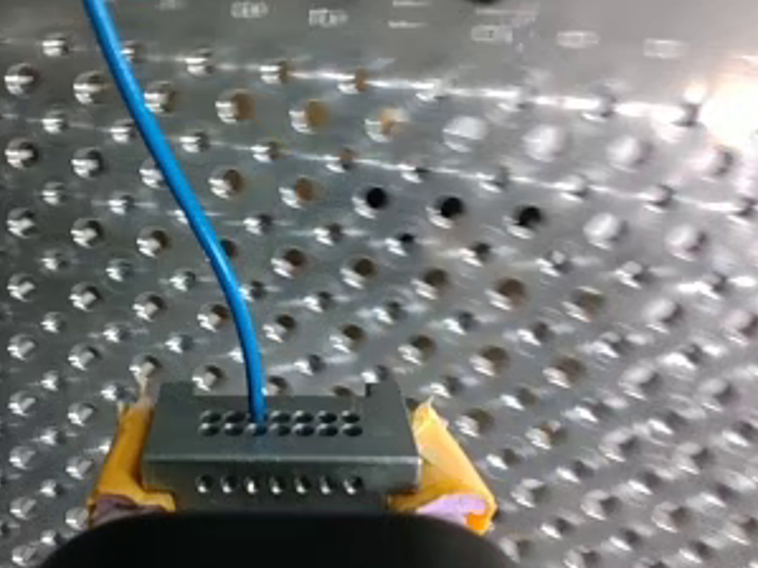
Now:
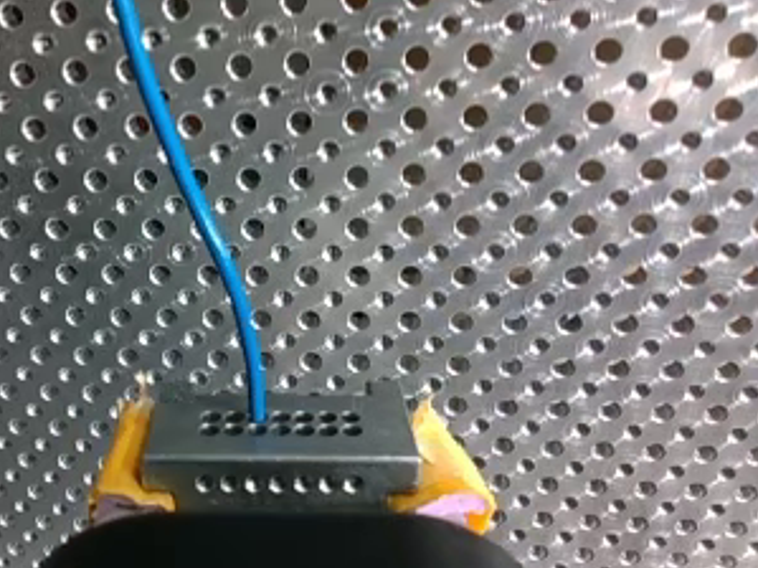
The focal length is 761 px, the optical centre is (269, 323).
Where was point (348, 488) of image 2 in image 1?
moved
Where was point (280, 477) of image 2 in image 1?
moved
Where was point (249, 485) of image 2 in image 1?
moved
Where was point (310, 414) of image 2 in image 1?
on the gripper
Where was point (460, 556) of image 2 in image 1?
on the gripper
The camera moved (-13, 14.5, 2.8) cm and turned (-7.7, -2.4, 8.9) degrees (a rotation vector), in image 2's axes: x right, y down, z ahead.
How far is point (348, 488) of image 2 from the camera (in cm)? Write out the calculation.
Same point in image 1: it moved, so can't triangulate
Depth ≈ 11.5 cm
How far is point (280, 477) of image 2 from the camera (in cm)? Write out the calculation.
Same point in image 1: it moved, so can't triangulate
Depth ≈ 11.4 cm
